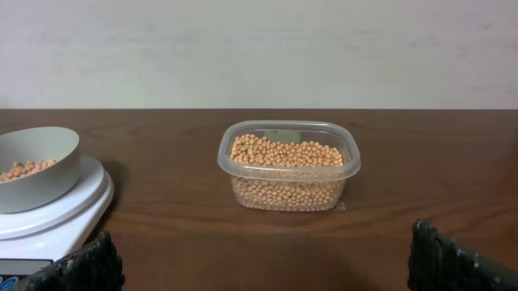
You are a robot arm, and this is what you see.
lateral gap from the jaws to the bowl at column 49, row 142 = 0.261m to the left
hand lateral shift for the scale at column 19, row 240 = 0.239m to the left
remaining gripper advance to the scale = 0.155m
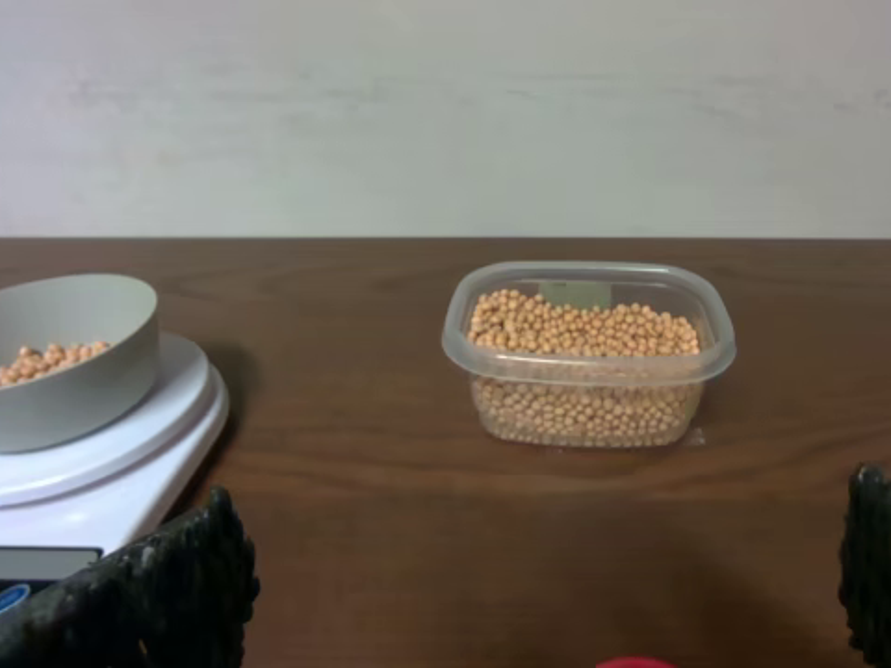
lateral gap from the jaws to the bowl at column 93, row 307 = 0.266m to the left
hand lateral shift for the scale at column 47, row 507 = 0.236m to the left
remaining gripper advance to the scale = 0.154m
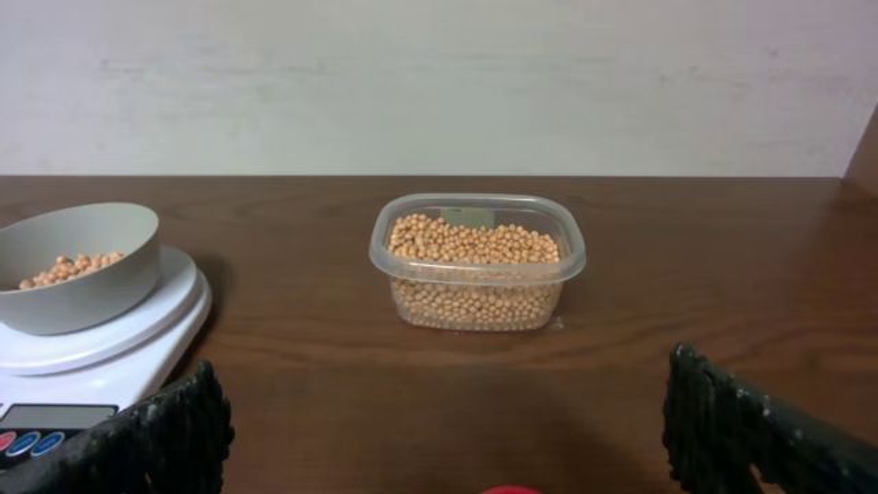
lateral gap from the jaws to the scale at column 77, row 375 = 0.236m to the left
hand lateral shift for the bowl at column 111, row 227 = 0.266m to the left
remaining gripper advance to the scale = 0.154m
